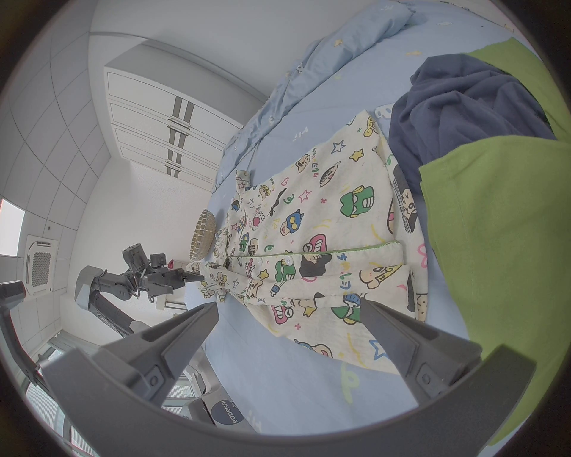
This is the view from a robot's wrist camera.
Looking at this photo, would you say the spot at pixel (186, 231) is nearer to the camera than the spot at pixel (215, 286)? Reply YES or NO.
NO
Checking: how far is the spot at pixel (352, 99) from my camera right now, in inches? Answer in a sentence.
I'd say 9.3in.
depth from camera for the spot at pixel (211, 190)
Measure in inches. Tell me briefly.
Roughly 92.4in.
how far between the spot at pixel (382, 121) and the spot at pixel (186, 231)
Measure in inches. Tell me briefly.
roughly 122.0in
